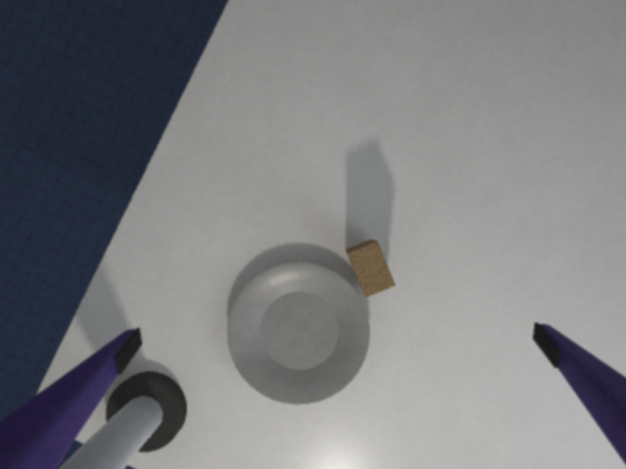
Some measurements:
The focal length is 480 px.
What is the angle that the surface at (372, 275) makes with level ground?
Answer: 0°
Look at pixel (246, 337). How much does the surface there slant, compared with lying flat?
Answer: 26°
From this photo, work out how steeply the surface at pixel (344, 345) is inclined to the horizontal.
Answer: 25°
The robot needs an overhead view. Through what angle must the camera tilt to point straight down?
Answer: 3°
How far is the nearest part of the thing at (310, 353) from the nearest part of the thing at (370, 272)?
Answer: 0.006 metres
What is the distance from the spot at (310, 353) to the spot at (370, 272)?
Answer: 0.151 metres
